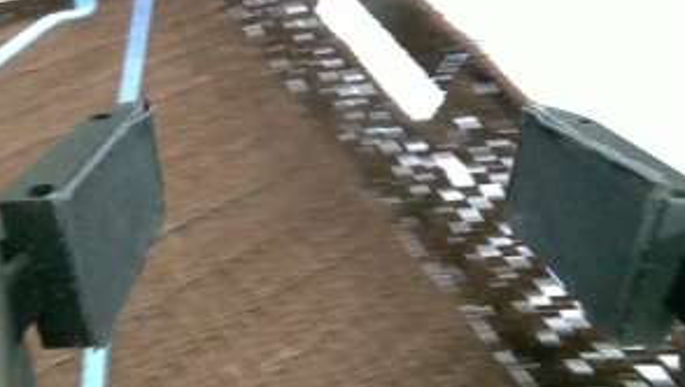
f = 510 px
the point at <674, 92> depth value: 39.2 cm
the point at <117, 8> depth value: 30.9 cm
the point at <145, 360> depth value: 21.2 cm
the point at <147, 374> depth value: 20.9 cm
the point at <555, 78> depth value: 37.1 cm
